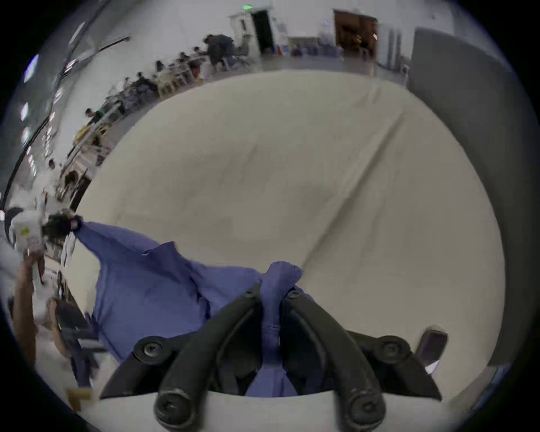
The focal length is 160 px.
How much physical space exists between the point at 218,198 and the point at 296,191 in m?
0.159

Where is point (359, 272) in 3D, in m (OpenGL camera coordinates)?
(0.142, -0.090, -0.220)

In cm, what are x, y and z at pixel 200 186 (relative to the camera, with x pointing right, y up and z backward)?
(-16.2, 7.0, -34.7)

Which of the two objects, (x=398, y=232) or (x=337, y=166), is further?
(x=337, y=166)

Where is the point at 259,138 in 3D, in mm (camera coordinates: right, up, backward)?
(-30, 217, -412)

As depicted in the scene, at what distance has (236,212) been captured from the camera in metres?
0.299

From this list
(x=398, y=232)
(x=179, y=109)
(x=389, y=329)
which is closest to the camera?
(x=389, y=329)

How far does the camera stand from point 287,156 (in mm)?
361

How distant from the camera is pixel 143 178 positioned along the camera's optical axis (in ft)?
1.338

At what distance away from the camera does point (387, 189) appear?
28.6 centimetres

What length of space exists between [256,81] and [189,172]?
0.878 metres

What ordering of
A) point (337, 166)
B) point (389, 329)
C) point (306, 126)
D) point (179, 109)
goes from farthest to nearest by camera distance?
point (179, 109) > point (306, 126) > point (337, 166) > point (389, 329)

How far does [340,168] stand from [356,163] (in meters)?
0.049

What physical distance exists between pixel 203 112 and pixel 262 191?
0.579m

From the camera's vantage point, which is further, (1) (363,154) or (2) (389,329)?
(1) (363,154)

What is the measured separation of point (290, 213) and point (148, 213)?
34.7 cm

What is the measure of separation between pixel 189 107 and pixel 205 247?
33.54 inches

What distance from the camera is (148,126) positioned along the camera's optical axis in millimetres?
689

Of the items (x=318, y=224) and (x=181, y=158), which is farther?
(x=181, y=158)

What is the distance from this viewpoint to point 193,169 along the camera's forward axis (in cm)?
38.2

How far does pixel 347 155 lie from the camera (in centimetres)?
34.5

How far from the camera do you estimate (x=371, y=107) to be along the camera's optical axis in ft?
1.637

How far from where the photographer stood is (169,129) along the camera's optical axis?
22.34 inches
